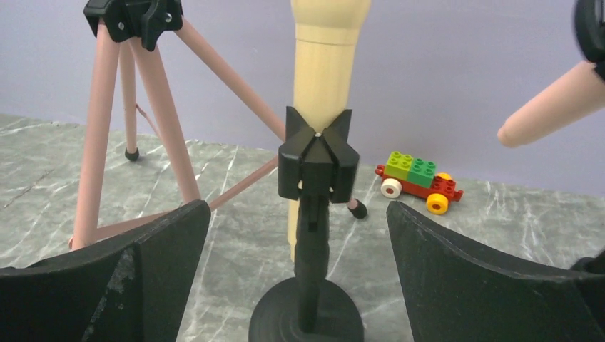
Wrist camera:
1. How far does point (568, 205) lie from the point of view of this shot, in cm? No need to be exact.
44cm
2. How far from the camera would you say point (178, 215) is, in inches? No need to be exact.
5in
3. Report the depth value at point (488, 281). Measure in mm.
64mm
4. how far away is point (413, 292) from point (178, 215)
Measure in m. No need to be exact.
0.09m
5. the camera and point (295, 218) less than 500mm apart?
yes
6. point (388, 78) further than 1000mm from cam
no
